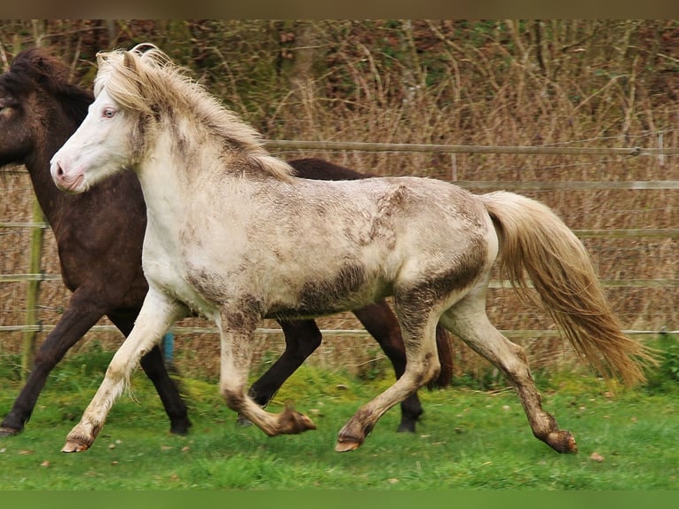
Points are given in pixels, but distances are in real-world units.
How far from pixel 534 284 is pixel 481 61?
1082 centimetres

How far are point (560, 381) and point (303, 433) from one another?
5255mm

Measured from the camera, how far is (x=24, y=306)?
17.0 m

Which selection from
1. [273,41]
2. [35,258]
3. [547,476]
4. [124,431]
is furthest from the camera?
[273,41]

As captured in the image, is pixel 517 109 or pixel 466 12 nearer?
pixel 466 12

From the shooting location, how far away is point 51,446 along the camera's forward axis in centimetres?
1230

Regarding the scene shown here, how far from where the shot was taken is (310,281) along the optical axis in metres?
11.1

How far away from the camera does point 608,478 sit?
10.1 m

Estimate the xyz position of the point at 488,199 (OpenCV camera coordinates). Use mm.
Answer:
(942, -351, 12141)

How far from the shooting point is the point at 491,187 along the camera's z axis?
16.8 m

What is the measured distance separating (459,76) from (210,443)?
9576 mm

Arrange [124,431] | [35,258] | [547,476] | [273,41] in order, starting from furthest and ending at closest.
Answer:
[273,41], [35,258], [124,431], [547,476]

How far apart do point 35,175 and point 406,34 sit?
411 inches

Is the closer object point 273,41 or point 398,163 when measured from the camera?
point 398,163

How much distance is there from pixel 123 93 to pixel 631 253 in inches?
296

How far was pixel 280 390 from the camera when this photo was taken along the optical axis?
16047 mm

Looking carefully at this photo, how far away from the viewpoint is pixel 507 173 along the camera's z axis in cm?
1747

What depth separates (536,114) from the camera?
61.4 ft

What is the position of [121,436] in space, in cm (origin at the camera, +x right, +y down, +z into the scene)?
(-152, 127, 1336)

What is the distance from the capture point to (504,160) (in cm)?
1748

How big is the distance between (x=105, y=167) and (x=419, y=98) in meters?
8.40

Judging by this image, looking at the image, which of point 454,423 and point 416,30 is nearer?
point 454,423

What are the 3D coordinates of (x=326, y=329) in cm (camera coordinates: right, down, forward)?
(-12, 67, 1714)
